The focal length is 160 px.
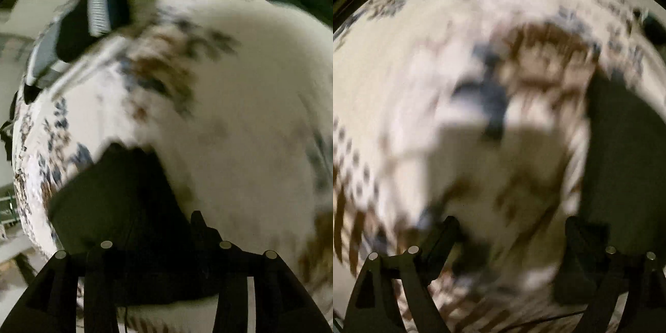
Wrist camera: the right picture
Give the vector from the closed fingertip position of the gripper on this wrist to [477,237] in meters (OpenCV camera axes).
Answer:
(-0.028, 0.013, -0.018)

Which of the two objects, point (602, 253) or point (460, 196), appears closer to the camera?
point (602, 253)

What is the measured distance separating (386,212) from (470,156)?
0.09 meters

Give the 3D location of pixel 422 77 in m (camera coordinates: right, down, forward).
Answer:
(-0.071, -0.080, 0.113)

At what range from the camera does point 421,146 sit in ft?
0.36

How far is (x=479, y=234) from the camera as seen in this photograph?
11.1cm

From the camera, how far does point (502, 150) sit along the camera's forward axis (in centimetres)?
11.5

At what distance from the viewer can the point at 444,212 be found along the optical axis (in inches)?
4.31

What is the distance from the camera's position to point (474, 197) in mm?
112

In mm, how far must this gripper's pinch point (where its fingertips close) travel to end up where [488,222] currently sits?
26

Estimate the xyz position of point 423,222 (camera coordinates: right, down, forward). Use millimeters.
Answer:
(-61, 43, 108)

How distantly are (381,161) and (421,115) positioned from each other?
0.175 feet

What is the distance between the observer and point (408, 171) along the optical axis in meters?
0.11

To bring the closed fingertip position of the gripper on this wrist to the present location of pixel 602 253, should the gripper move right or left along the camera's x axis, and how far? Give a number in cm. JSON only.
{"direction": "right", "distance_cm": 3.9}

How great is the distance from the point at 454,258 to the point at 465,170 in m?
0.07

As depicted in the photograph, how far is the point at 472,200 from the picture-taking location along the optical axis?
0.11m

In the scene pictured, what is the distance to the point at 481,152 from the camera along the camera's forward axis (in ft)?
0.37

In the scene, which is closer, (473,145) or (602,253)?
(602,253)

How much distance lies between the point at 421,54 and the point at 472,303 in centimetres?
24.9

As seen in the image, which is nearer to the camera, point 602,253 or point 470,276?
point 602,253

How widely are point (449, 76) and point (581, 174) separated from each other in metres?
0.14

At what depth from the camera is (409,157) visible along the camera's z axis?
0.364ft

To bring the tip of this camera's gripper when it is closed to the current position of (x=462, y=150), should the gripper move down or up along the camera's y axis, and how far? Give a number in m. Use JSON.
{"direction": "up", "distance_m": 0.052}

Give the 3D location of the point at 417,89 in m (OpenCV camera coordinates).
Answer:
(-0.074, -0.068, 0.113)
